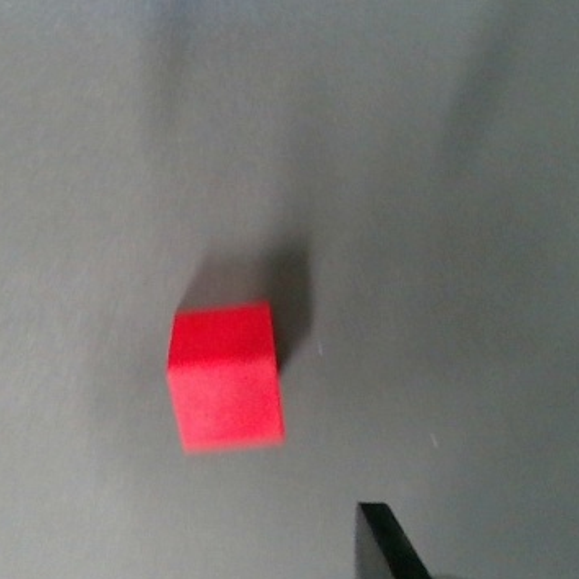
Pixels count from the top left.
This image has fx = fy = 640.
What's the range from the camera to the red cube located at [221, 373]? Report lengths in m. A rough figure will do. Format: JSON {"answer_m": 0.20}
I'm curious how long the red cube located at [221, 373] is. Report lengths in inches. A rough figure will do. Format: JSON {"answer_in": 2}
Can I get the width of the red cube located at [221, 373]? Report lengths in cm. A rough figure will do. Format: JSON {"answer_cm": 3}
